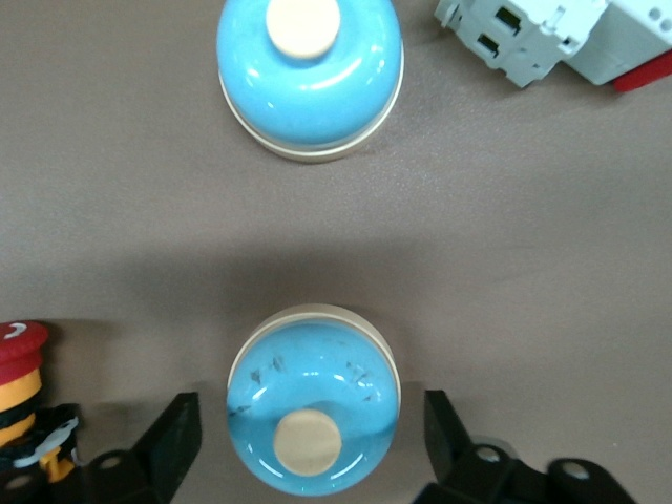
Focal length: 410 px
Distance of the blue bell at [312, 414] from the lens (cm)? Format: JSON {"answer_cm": 11.8}
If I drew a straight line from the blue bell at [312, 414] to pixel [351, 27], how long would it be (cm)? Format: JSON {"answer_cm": 11.0}
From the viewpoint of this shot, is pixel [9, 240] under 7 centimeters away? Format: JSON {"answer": false}
